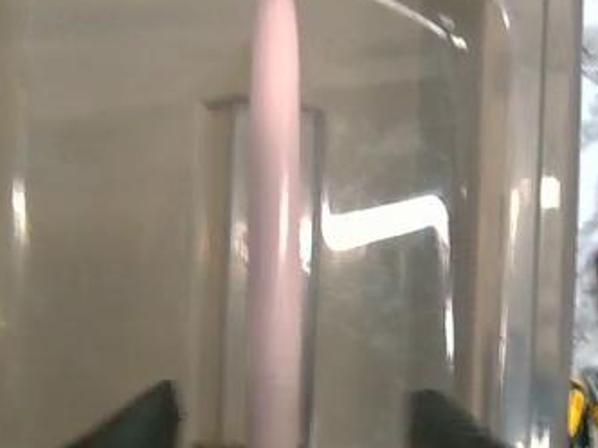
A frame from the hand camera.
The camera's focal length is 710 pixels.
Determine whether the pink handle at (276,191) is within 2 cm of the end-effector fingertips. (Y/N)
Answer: N
